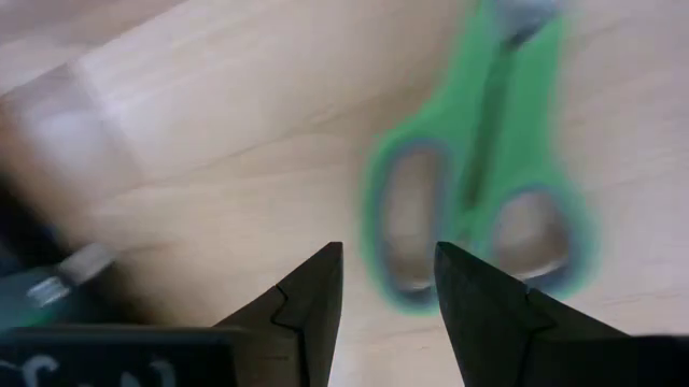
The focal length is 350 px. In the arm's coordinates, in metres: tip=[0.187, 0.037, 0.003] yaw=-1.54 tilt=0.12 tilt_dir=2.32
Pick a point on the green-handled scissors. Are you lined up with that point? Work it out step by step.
Green-handled scissors: pixel (481, 188)
Where the gripper would land: (380, 231)
Error right in the picture ≈ 0.033 m
Error up in the picture ≈ 0.018 m
Picture right, in the arm's axes = (cos(yaw), sin(yaw)) = (cos(-1.54), sin(-1.54)) = (0.031, -1.000)
Picture up, in the arm's axes = (-sin(yaw), cos(yaw)) = (1.000, 0.031)
Move = error right × picture right + error up × picture up = 0.033 × (0.031, -1.000) + 0.018 × (1.000, 0.031) = (0.019, -0.032) m
Goal = tip + move = (0.187, 0.037) + (0.019, -0.032) = (0.206, 0.005) m
Distance to move = √(0.019² + (-0.032)²) = 0.037 m
Lined up (within 0.02 m)? 0.037 ≥ 0.02, so no
